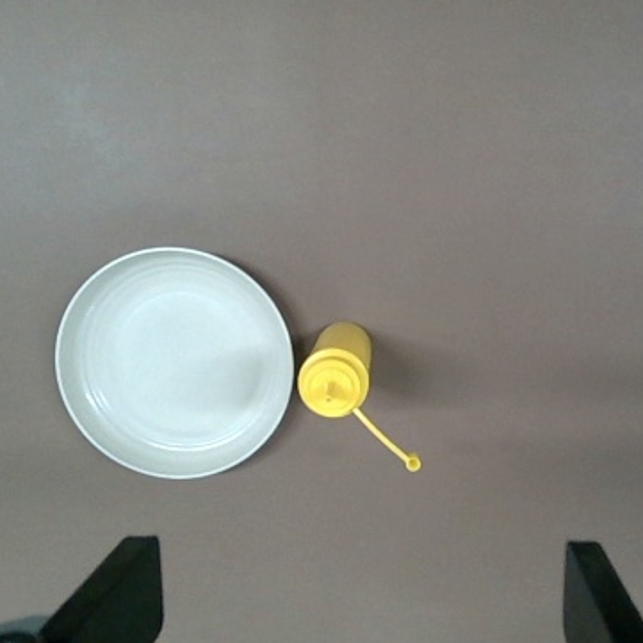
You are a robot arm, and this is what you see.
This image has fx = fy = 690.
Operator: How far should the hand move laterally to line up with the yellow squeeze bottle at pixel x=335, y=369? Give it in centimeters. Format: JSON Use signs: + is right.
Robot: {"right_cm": -4}
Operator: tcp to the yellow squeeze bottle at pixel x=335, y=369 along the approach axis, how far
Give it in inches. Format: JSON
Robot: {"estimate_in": 12}
